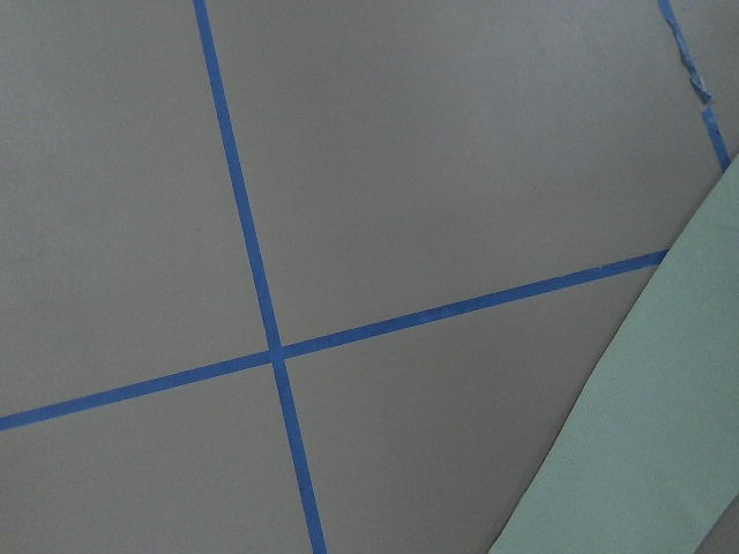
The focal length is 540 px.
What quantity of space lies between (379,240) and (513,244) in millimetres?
109

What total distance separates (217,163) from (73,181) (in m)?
0.119

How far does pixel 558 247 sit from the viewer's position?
1.430 ft

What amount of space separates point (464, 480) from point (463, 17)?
388 millimetres

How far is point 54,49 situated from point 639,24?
512mm

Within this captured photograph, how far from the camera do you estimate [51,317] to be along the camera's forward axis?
16.62 inches

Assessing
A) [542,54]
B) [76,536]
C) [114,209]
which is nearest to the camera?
[76,536]

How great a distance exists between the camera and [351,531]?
0.397m

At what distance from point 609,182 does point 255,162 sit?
29.4 centimetres

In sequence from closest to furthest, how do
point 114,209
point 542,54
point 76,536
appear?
point 76,536
point 114,209
point 542,54

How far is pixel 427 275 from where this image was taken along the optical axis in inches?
16.96

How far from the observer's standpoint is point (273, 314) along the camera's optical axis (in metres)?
0.424

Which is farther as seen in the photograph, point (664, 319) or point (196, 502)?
point (664, 319)

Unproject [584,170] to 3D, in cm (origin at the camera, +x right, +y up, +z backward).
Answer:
(17.9, 9.2, -44.8)

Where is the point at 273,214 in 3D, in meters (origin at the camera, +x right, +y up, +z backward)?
(-0.079, 0.054, -0.439)

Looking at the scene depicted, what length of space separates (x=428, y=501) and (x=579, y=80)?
370 millimetres

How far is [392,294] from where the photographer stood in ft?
1.403

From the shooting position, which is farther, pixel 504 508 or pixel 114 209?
pixel 114 209

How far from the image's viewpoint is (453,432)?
410 millimetres

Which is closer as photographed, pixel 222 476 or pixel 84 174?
pixel 222 476

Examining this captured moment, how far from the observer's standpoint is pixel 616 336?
1.387ft

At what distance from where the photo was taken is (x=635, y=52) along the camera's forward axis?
46.9 cm

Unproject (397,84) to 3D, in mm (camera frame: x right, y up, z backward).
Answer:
(24, 168, -461)
